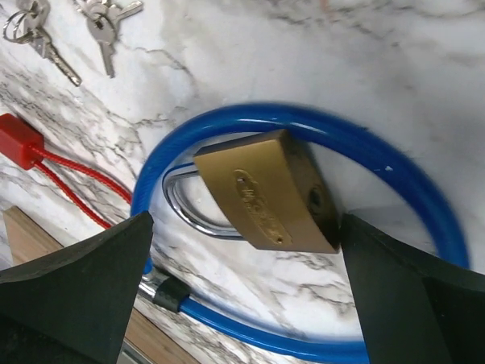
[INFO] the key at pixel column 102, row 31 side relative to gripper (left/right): left
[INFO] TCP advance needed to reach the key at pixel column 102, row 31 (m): 0.075
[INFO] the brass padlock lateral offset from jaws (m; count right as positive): 0.007
